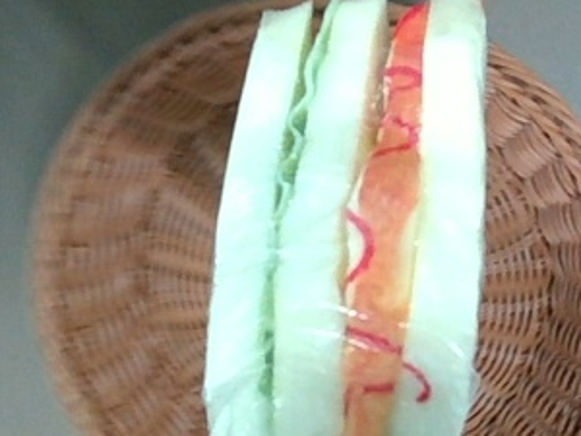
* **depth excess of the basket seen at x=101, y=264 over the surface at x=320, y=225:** 27.0 centimeters
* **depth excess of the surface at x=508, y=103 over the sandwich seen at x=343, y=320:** 19.4 centimeters
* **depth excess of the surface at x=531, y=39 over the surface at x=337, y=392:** 23.5 centimeters
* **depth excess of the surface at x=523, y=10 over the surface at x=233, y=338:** 22.1 centimeters
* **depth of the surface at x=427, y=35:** 15.2 centimeters
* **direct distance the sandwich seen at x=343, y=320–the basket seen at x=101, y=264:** 29.7 centimeters
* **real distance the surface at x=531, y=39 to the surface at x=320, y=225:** 26.5 centimeters
